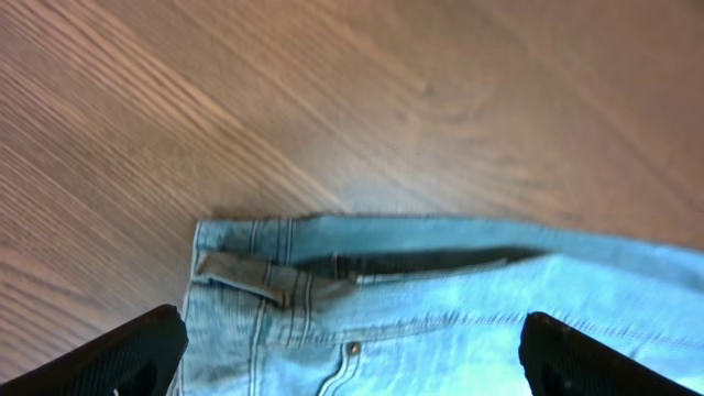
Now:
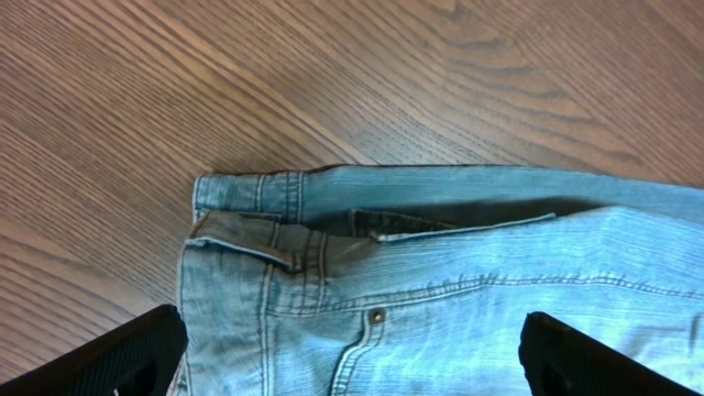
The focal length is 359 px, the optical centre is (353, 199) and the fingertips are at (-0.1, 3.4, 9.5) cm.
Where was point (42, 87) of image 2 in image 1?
[69, 135]
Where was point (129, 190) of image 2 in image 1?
[136, 229]
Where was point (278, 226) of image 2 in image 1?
[270, 266]
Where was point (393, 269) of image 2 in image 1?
[368, 307]
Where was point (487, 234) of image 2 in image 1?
[448, 278]
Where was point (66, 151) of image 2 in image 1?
[83, 191]
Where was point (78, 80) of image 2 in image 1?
[102, 131]
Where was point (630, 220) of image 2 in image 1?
[568, 266]
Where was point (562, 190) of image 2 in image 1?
[514, 239]
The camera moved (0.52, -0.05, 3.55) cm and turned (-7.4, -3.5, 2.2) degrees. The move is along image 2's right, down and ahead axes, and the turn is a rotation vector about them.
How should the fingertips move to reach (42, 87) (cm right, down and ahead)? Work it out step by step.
Match in image 1: (69, 135)
Lens distortion: small
Without the rotation = (69, 135) rotated by (7.4, 3.5, -2.2) degrees = (92, 100)
Disparity in x = 92 - 42 = 50 px
Pixels from centre = 92 - 353 = -261 px
Depth = (focal length * move right - pixels from centre * move ahead) / disparity = (359 * 0.52 - (-261) * 3.55) / 50 = (186.68 - (-926.55)) / 50 = 1113.23 / 50 = 22.3 cm
Right of the camera ≈ -19.6 cm
Down from the camera ≈ -7.0 cm
From the fingertips = (right, down, depth) - fingertips = (-19.6, -7.0, 22.3) - (-0.1, 3.4, 9.5) = (-19.5, -10.4, 12.8) cm
Between the fingers? no
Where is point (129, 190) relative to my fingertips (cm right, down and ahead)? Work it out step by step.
Match in image 1: (136, 229)
Lens distortion: small
Without the rotation = (136, 229) rotated by (7.4, 3.5, -2.2) degrees = (166, 190)
Disparity in x = 166 - 129 = 37 px
Pixels from centre = 166 - 353 = -187 px
Depth = (focal length * move right - pixels from centre * move ahead) / disparity = (359 * 0.52 - (-187) * 3.55) / 37 = (186.68 - (-663.85)) / 37 = 850.53 / 37 = 23.0 cm
Right of the camera ≈ -14.5 cm
Down from the camera ≈ -0.5 cm
From the fingertips = (right, down, depth) - fingertips = (-14.5, -0.5, 23.0) - (-0.1, 3.4, 9.5) = (-14.4, -3.9, 13.5) cm
Between the fingers? no
